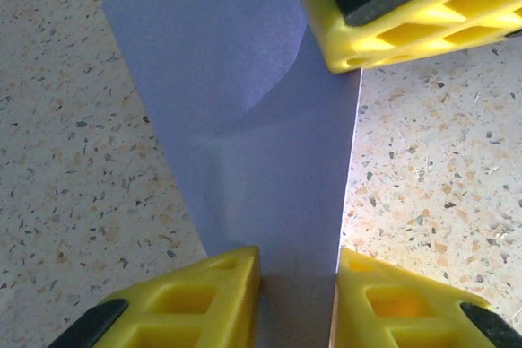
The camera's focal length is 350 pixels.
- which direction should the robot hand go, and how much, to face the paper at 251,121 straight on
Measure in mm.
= left: 14, up: 25
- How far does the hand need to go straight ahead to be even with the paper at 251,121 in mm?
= 38
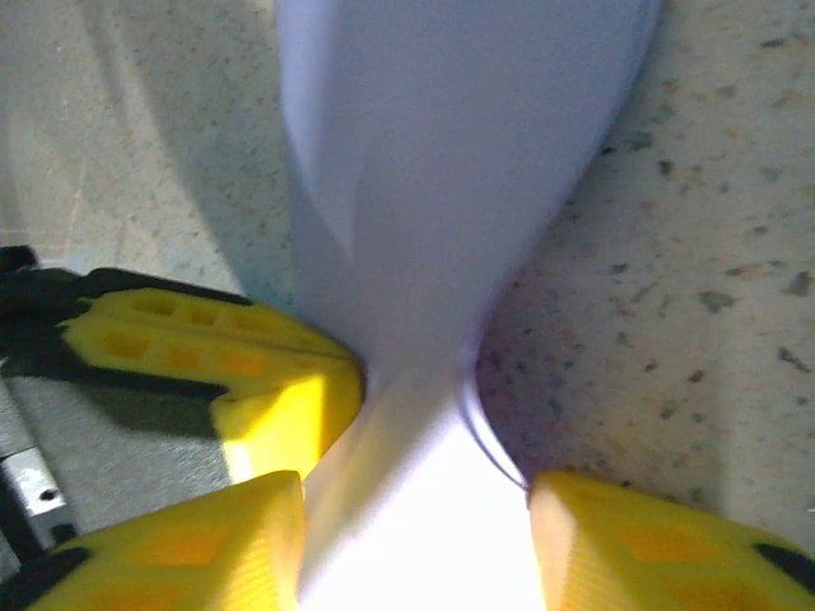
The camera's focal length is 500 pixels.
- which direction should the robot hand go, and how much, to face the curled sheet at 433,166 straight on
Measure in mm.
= right: 3, up: 53
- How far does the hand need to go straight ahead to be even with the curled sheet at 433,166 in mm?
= 37
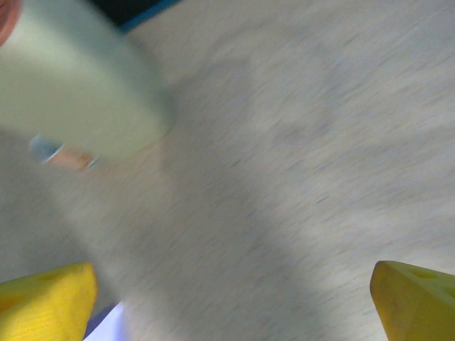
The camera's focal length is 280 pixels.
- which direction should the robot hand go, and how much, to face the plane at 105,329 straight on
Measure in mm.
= left: 147, down: 237
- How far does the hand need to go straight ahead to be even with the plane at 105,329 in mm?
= 141
